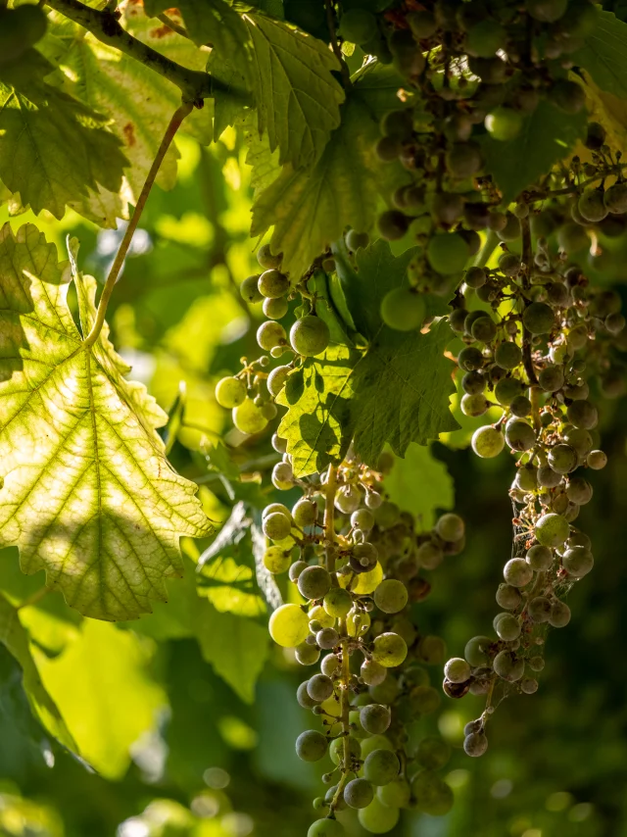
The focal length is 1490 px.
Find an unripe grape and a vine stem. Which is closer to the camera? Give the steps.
Unripe grape: at (403, 310), depth ≈ 42.4 cm
Vine stem: at (134, 221), depth ≈ 50.1 cm
Depths: 42.4 < 50.1
Answer: unripe grape
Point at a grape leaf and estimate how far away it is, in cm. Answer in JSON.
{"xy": [368, 379], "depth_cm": 50.5}
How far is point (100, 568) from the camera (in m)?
0.510
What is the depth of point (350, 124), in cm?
46.3
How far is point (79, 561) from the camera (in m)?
0.510
